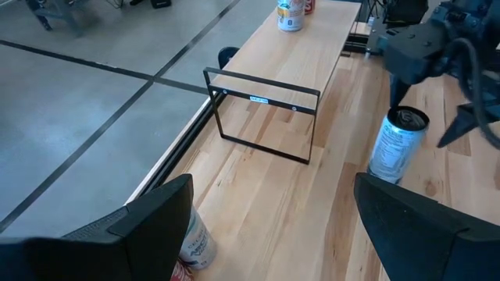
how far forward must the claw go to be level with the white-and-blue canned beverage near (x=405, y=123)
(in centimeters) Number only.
23.4
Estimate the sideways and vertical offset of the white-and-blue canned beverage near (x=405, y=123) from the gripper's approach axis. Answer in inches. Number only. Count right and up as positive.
(7.8, -1.4)
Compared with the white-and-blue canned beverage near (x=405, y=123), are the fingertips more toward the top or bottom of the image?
bottom
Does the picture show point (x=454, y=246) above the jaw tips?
no
